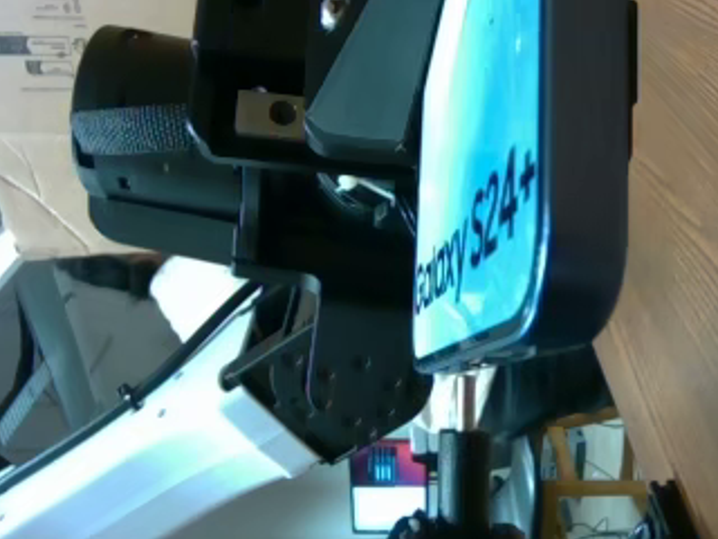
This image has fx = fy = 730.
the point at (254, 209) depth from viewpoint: 252 mm
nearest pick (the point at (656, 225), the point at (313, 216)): the point at (313, 216)
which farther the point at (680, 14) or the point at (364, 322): the point at (680, 14)
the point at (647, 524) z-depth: 498 mm
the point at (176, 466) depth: 334 mm
